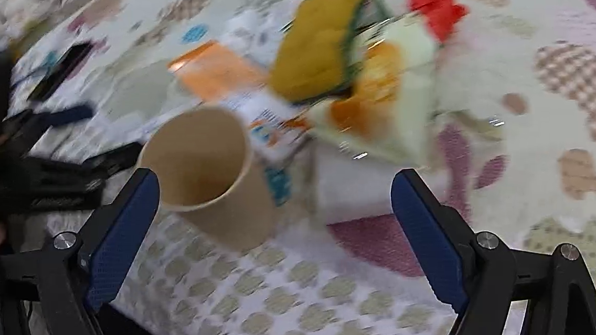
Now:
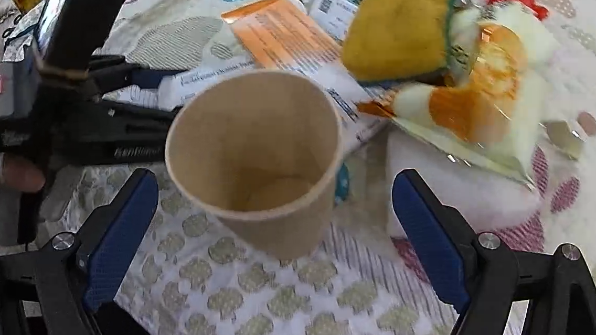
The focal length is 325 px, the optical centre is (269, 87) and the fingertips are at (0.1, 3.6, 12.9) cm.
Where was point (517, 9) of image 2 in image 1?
[402, 22]
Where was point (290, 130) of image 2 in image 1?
[218, 154]
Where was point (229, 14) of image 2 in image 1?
[181, 61]
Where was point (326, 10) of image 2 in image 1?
[263, 43]
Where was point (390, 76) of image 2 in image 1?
[309, 95]
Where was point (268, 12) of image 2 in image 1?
[207, 55]
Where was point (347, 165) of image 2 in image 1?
[288, 171]
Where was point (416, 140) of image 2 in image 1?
[331, 144]
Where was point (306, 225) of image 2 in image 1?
[252, 222]
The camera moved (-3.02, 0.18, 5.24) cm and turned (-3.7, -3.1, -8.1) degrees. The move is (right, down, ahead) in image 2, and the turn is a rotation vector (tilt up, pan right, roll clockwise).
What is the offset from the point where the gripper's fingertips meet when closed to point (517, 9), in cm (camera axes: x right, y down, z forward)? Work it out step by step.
Same point in image 1: (402, 22)
Lens distortion: too large to triangulate
Depth by eye ≈ 13.2 cm
Right of the camera ≈ 13.1 cm
Down from the camera ≈ -4.2 cm
Offset = (right, down, depth) − fingertips = (13.1, -4.2, 13.2) − (0.1, 3.6, 12.9) = (13.0, -7.8, 0.3) cm
Would the fingertips close on that exact spot? no
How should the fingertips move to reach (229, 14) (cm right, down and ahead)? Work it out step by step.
Same point in image 1: (181, 61)
Lens distortion: too large to triangulate
Depth by eye ≈ 25.9 cm
Right of the camera = (x − centre x) × depth / focal length = (229 − 269) × 25.9 / 325 = -3.2 cm
Down from the camera = (y − centre y) × depth / focal length = (14 − 87) × 25.9 / 325 = -5.8 cm
Offset = (right, down, depth) − fingertips = (-3.2, -5.8, 25.9) − (0.1, 3.6, 12.9) = (-3.3, -9.4, 13.0) cm
Would the fingertips close on that exact spot? no
